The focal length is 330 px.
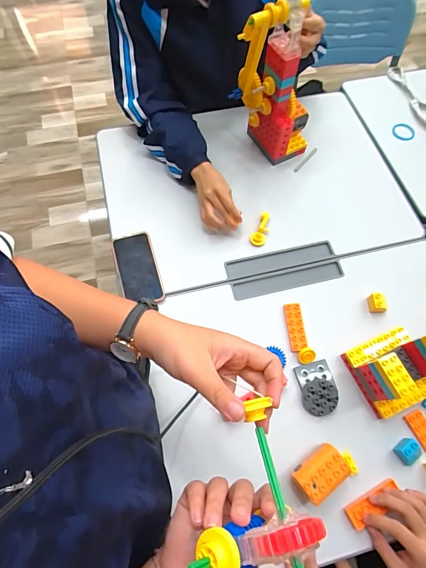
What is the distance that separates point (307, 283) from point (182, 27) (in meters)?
0.592

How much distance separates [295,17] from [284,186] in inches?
12.70

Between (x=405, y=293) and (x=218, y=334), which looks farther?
(x=405, y=293)

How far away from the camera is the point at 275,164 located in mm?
790

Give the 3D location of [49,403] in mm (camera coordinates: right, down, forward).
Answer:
(-98, 71, 198)

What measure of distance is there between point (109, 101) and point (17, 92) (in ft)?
1.591

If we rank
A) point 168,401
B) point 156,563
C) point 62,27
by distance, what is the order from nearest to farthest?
1. point 156,563
2. point 168,401
3. point 62,27

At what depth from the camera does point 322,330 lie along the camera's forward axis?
0.651 m

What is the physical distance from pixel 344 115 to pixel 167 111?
41.9cm

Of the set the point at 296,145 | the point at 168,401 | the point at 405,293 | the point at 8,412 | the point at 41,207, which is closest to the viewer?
the point at 8,412

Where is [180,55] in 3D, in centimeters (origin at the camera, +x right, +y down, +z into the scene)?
(-7.1, -50.1, 72.8)

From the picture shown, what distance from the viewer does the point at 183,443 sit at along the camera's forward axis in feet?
1.898

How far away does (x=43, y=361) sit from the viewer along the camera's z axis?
0.198 m

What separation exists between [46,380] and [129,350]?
0.120 metres

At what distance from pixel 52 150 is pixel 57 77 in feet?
1.690

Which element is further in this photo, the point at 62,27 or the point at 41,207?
the point at 62,27

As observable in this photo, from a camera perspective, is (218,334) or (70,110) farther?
(70,110)

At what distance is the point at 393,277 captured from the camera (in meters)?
0.683

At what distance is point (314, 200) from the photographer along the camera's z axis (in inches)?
30.93

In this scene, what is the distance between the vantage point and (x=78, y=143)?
1580 mm

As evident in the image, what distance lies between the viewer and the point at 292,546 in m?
0.216

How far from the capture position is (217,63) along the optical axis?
750 mm

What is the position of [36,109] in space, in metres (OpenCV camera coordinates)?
(-0.873, -0.865, 1.638)
